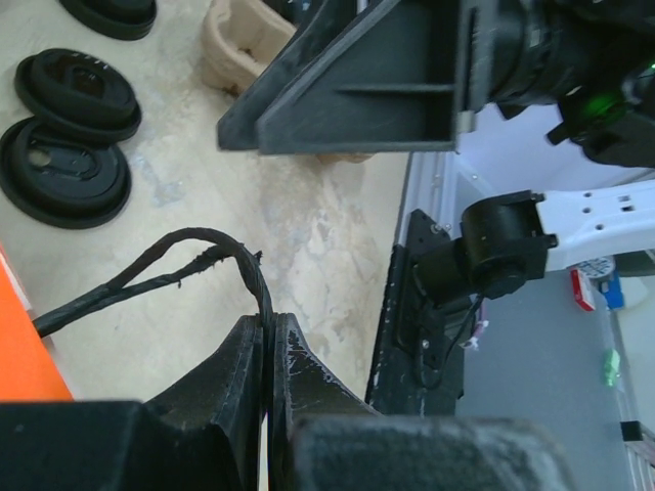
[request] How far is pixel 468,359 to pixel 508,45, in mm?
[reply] 401 mm
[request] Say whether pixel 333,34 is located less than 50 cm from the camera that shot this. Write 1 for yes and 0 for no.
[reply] 1
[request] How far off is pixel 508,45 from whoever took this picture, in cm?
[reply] 21.0 cm
